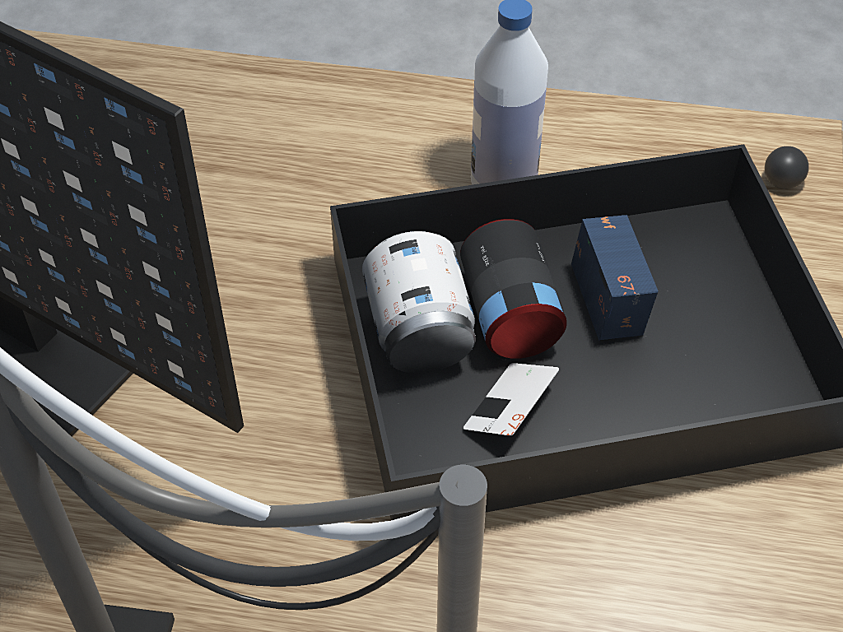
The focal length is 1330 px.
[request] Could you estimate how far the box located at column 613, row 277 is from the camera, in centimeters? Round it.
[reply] 117
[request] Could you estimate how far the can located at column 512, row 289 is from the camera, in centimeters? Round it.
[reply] 116
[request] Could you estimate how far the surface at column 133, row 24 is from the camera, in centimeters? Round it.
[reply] 259
